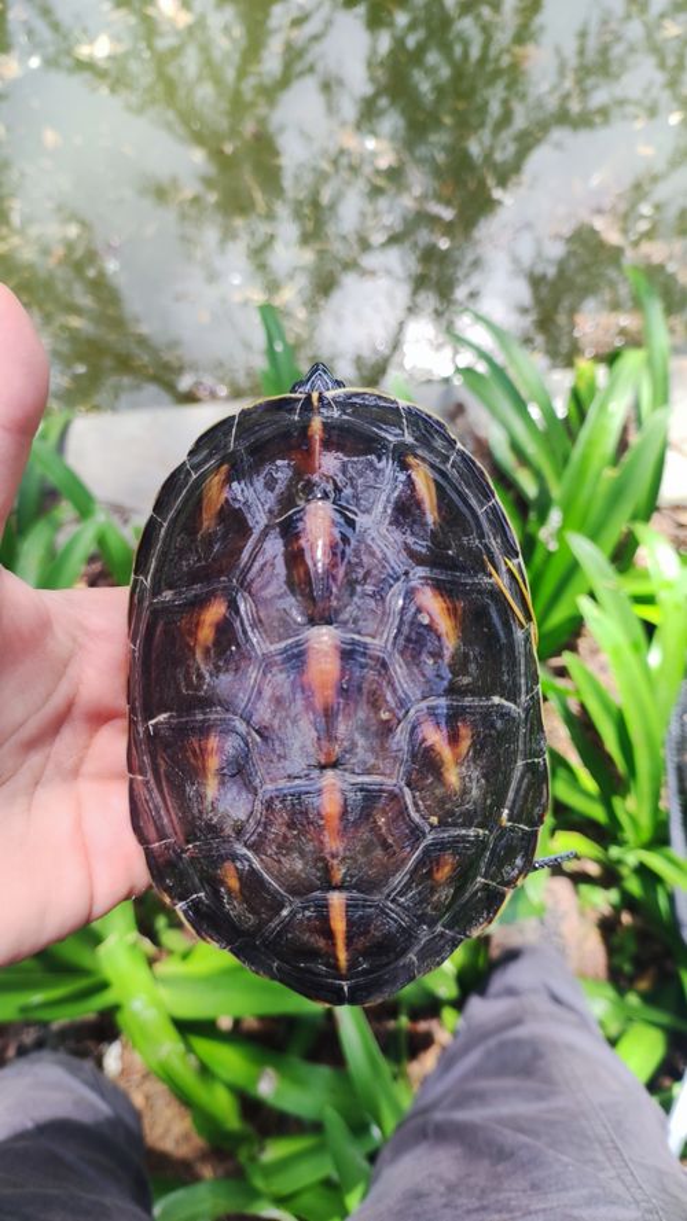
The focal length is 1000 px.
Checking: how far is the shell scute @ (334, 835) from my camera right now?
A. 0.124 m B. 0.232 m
B

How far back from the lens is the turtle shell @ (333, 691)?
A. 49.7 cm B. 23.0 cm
B

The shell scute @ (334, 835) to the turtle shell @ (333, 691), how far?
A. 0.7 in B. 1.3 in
B

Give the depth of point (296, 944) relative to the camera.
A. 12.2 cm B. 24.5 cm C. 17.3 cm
B

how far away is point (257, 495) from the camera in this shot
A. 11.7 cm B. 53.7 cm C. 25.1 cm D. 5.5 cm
C

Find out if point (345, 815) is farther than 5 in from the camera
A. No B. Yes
B

